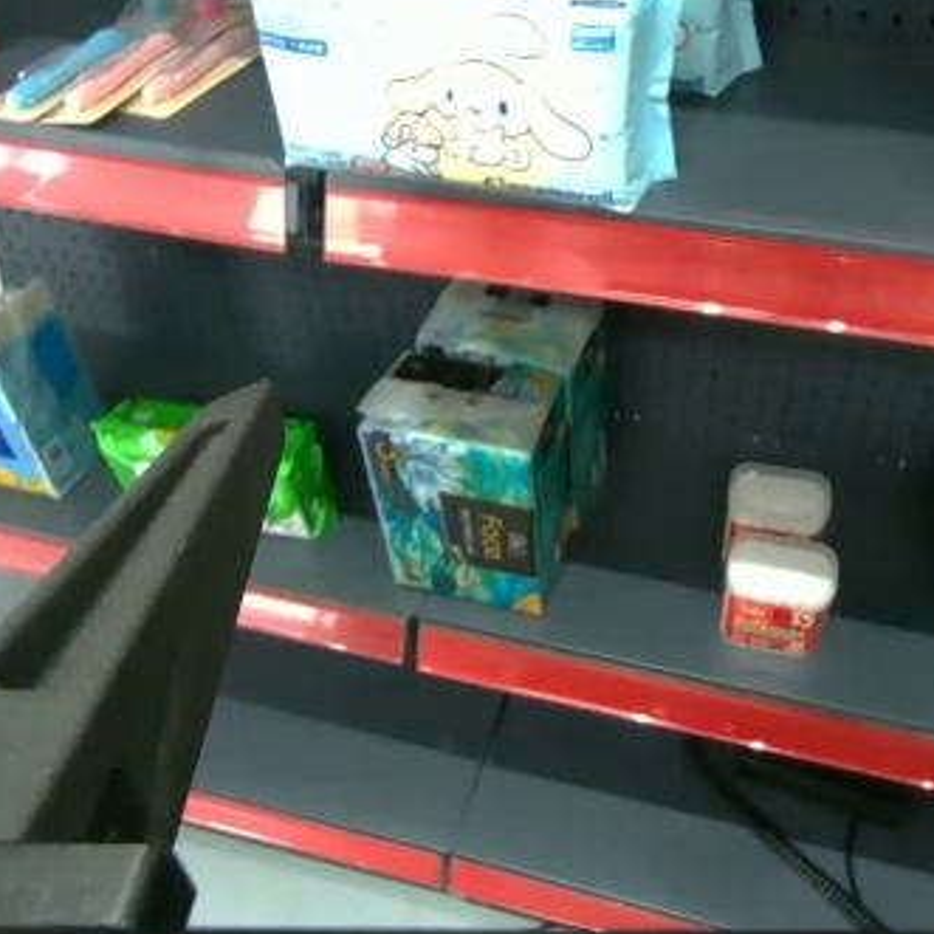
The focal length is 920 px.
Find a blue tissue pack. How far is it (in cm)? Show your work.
Position in the image: (469, 66)
Edge pixels: (263, 55), (668, 89)
Span in pixels = √((668 - 263)² + (89 - 55)²) = 406 px
Physical span ≈ 20.6 cm
Depth = focal length · physical span / span in pixels = 920 · 20.6 / 406 = 46.7 cm
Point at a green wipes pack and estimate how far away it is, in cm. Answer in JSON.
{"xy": [136, 433], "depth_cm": 77.3}
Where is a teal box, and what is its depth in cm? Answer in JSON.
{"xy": [464, 433], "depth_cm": 65.5}
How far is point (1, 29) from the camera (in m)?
0.651
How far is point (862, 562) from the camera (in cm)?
80.9
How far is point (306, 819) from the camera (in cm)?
98.5
